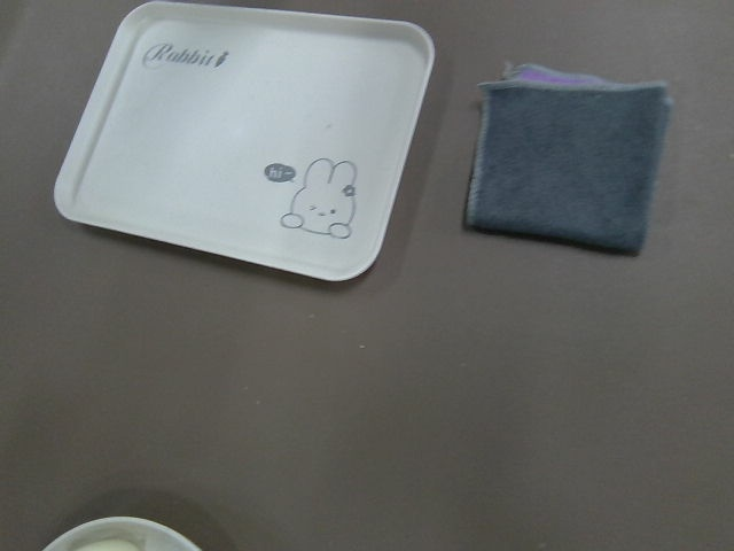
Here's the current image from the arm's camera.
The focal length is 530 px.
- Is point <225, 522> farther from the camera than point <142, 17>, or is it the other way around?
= point <142, 17>
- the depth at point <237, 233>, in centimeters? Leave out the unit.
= 43.4
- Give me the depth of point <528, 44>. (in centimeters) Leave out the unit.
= 41.8
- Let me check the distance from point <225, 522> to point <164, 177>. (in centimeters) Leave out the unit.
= 28.6
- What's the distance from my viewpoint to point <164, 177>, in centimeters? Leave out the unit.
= 46.4
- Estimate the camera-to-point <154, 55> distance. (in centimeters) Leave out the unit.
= 49.8
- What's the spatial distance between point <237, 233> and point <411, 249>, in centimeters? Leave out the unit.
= 14.4
